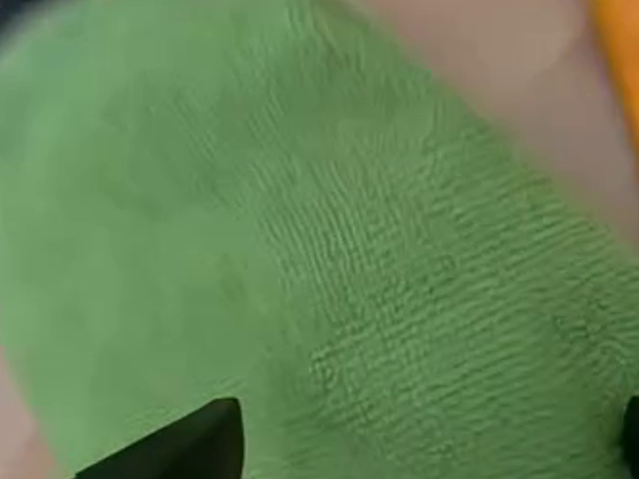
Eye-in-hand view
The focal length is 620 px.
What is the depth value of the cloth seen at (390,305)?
12.3 centimeters
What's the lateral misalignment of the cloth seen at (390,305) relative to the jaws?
0.7 centimeters to the left
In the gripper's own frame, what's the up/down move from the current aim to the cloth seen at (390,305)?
1.8 centimeters up
